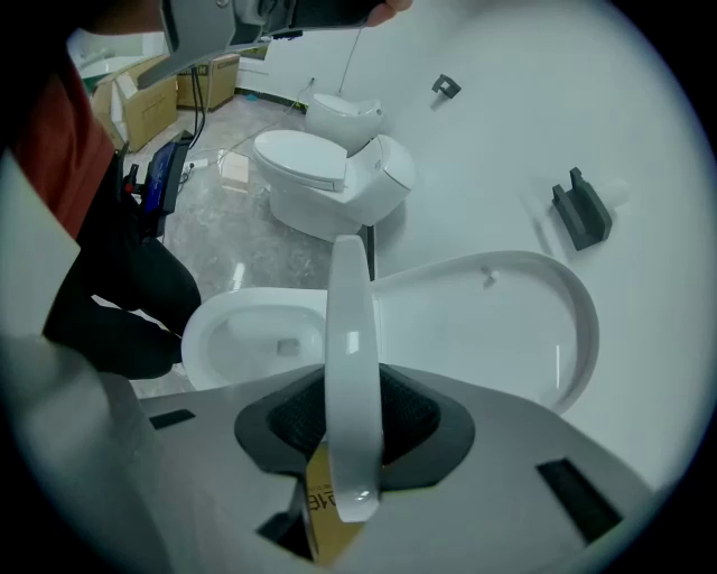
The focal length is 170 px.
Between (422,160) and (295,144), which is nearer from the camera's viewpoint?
(295,144)

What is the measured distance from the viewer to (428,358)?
36.5 cm

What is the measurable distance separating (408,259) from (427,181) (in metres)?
0.43

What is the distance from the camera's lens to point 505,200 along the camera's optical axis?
418 mm

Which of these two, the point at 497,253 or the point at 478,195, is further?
the point at 478,195

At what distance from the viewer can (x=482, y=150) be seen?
48.8 cm

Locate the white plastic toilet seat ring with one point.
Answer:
(348, 303)

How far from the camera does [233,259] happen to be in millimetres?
753

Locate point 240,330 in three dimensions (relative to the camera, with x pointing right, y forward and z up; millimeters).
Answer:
(-405, 501, -157)

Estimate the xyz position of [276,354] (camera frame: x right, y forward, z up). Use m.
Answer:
(-0.333, 0.617, -0.286)

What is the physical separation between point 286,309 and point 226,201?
852 millimetres

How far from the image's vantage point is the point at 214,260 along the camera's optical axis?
699mm

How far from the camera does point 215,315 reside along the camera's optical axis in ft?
1.14

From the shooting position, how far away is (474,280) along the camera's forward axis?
0.31 meters

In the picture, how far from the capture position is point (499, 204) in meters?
0.44

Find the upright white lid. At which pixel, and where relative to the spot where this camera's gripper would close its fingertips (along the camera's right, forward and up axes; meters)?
(494,325), offset (0.269, 0.163, -0.027)

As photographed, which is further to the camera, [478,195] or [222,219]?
[222,219]

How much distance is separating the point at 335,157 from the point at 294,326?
777 millimetres

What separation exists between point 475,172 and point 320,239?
2.935 ft

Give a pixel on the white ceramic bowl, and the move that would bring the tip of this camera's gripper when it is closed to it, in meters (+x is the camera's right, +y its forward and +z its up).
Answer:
[242, 331], offset (-0.397, 0.405, -0.111)
